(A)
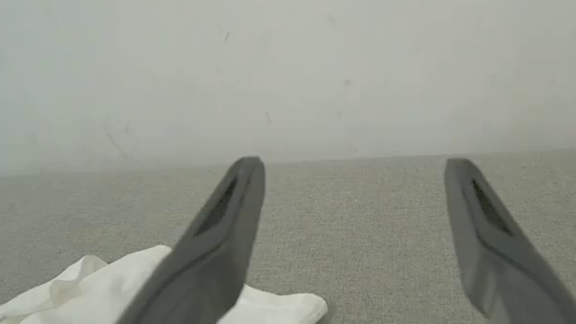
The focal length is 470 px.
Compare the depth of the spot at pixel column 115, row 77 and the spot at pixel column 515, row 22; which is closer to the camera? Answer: The spot at pixel column 515, row 22.
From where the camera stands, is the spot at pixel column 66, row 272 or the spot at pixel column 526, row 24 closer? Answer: The spot at pixel column 66, row 272.
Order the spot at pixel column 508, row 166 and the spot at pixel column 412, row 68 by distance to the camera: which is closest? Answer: The spot at pixel column 508, row 166.
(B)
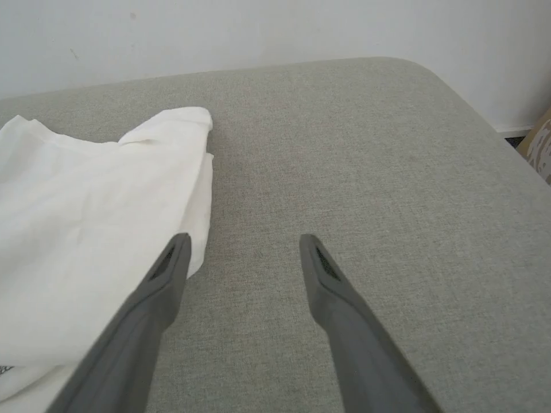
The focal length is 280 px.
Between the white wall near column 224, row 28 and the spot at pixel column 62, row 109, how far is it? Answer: 30.2 centimeters.
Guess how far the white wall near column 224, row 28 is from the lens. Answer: 48.1 centimeters.
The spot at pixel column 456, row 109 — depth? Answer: 35.7 centimeters.
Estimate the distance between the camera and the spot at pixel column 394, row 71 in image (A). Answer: 60.3 centimeters.
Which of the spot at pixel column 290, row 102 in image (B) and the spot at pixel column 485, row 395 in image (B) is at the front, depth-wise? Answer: The spot at pixel column 485, row 395 in image (B).
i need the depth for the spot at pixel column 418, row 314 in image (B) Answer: 19.5 centimeters.
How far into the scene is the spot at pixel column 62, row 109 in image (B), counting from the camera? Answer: 32.5 centimeters.
